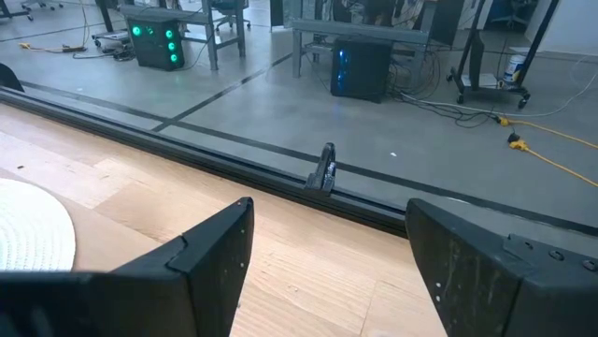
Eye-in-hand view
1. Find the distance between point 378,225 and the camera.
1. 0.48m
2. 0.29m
2
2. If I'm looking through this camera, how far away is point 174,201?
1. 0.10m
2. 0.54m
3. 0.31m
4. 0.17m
3
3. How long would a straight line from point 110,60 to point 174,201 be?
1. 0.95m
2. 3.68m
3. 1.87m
2
